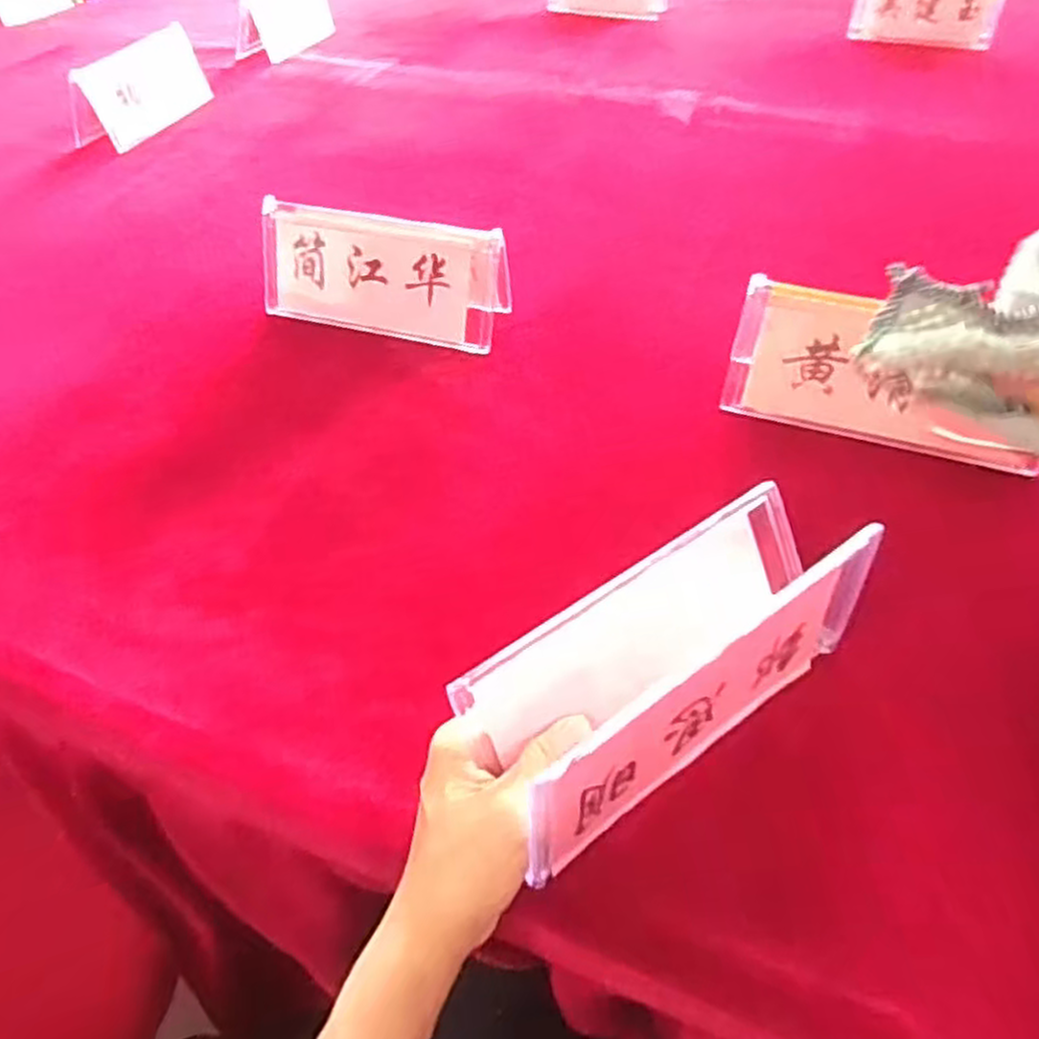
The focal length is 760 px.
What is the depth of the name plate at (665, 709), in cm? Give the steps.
Edges: (531, 815), (884, 529)
True span ≈ 22.6 cm
Span in pixels = √((884 − 531)² + (815 − 529)²) = 454 px
Depth = focal length × true span / span in pixels = 760 × 22.6 / 454 = 37.8 cm
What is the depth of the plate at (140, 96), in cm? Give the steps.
Edges: (73, 134), (205, 73)
True span ≈ 20.0 cm
Span in pixels = √((205 − 73)² + (134 − 73)²) = 145 px
Depth = focal length × true span / span in pixels = 760 × 20.0 / 145 = 104.8 cm
